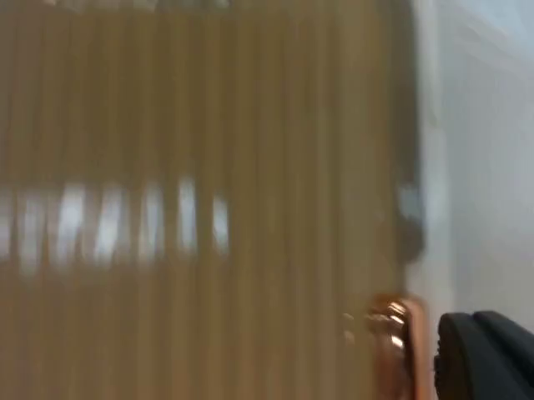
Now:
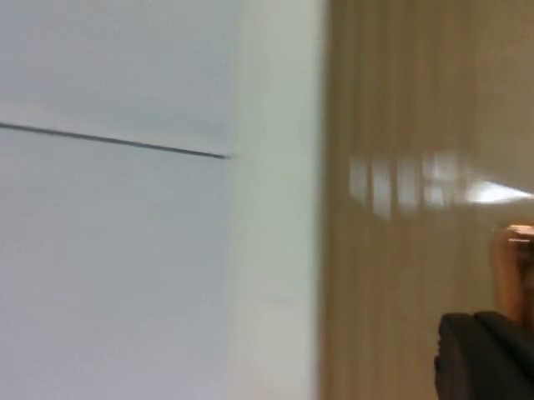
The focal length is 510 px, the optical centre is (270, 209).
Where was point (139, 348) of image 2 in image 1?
out of view
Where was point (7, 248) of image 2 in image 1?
out of view
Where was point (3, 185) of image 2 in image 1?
out of view
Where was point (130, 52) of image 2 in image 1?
out of view
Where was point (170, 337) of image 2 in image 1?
out of view
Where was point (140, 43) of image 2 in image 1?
out of view
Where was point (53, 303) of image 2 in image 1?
out of view
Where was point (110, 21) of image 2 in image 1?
out of view
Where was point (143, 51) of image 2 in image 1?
out of view
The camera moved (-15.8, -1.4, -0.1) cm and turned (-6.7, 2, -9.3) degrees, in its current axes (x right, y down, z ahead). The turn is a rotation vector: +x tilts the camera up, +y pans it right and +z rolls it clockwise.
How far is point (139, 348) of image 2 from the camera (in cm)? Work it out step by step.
Match in image 1: out of view, so can't triangulate
Estimated depth ≈ 44.4 cm
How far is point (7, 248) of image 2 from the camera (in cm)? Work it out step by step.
Match in image 1: out of view, so can't triangulate
Estimated depth ≈ 34.1 cm
